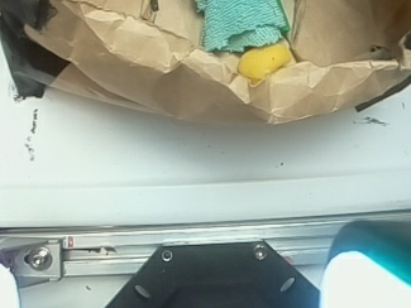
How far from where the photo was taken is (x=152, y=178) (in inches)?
11.38

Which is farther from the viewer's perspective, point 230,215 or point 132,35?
point 230,215

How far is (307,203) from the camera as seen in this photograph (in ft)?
0.979

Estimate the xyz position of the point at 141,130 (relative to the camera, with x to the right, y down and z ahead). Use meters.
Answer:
(-0.043, -0.016, 0.288)

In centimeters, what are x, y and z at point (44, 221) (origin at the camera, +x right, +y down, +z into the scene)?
(-11.0, 4.8, 28.3)

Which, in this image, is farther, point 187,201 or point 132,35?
point 187,201

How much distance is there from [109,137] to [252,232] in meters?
0.118

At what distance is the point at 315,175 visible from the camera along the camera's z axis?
299 millimetres

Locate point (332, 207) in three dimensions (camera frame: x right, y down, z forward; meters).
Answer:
(0.087, 0.037, 0.300)

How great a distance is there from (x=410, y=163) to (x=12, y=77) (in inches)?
11.31

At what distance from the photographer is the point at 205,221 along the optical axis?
0.293 metres

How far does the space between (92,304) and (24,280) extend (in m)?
0.051

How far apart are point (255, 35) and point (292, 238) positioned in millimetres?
140

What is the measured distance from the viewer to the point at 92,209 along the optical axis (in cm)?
28.6

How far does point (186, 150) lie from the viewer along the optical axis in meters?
0.291

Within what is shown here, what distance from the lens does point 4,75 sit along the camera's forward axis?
0.915ft

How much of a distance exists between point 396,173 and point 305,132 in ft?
0.228

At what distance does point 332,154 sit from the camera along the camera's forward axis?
0.983 feet

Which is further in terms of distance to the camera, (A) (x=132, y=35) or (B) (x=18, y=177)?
(B) (x=18, y=177)

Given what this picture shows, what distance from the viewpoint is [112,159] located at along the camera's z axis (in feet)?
0.940

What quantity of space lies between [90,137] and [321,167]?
0.162 metres
